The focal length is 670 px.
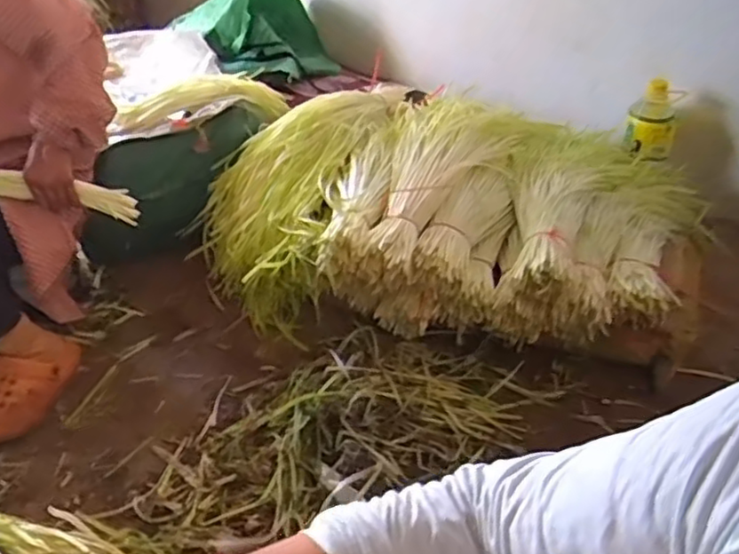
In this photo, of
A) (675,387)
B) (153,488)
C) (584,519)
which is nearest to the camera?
(584,519)

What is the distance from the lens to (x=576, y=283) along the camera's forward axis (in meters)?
1.023

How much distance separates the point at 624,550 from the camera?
0.290m

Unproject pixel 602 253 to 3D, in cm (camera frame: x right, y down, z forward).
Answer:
(38.9, -3.9, 112.5)

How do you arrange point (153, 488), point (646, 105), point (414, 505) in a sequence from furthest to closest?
point (646, 105)
point (153, 488)
point (414, 505)

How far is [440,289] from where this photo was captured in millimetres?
1085

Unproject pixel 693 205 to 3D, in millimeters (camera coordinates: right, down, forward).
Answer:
(685, -151, 1426)

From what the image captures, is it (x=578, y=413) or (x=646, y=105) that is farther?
(x=646, y=105)

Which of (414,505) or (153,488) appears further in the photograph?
(153,488)

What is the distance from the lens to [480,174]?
121.6cm

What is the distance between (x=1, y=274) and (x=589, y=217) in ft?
3.148

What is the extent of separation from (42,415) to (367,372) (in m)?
0.535

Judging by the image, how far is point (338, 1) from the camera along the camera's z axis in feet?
6.291

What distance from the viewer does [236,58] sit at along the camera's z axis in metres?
1.920

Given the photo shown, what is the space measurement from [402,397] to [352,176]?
16.14 inches

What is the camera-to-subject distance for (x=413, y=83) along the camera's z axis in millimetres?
2152

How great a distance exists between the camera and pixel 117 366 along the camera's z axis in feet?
3.978

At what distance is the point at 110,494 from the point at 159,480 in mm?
77

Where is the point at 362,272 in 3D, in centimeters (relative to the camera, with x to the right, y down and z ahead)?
(-1.1, -0.8, 107.9)

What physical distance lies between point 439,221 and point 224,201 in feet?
1.409

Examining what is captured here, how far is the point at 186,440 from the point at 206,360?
0.186 meters

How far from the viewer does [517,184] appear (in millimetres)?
1227
